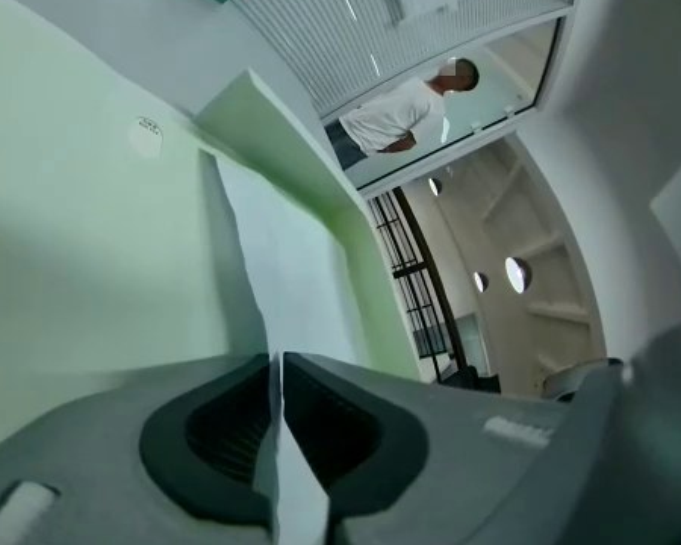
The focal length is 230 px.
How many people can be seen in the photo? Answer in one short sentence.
There is one person in view.
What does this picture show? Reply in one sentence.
A dark gripper holds the edge of a thin white sheet-like item beside a pale green surface, with a person in a white T-shirt and a room with round lights in the background.
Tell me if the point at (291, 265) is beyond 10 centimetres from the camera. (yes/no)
yes
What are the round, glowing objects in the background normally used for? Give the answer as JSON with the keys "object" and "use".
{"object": "lights", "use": "lighting up a room"}
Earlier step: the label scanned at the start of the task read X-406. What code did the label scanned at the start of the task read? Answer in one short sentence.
The scanned label read X-406.
